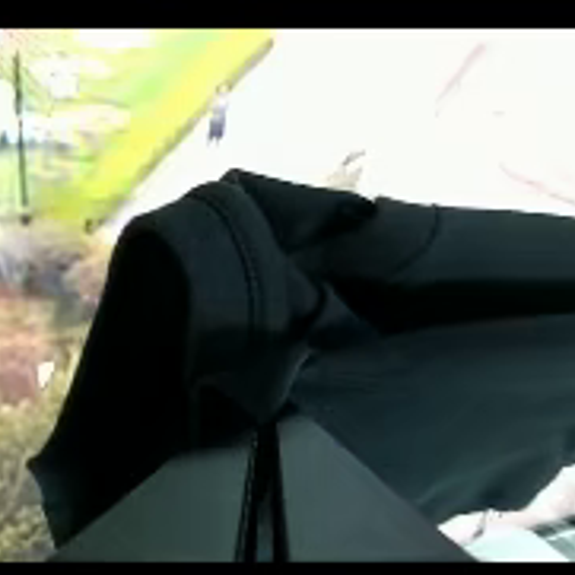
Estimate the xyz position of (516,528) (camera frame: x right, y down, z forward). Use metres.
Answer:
(0.133, 0.140, 0.444)

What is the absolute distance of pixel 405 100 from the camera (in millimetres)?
249

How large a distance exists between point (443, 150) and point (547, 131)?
3.7cm

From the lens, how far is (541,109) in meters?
0.260

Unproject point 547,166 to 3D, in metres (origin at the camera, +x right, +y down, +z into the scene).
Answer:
(0.091, -0.042, 0.273)

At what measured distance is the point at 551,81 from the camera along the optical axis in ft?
0.839

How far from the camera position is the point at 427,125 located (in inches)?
10.07

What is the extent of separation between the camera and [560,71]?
0.837 feet

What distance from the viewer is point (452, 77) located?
249 mm

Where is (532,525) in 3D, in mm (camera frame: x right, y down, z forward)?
(143, 140, 449)

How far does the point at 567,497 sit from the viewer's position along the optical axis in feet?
1.462

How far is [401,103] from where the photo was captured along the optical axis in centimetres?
24.9

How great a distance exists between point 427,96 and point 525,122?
0.122ft

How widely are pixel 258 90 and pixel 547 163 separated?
0.108 meters

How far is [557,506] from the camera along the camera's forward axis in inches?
17.64

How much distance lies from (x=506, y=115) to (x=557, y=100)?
0.058 feet
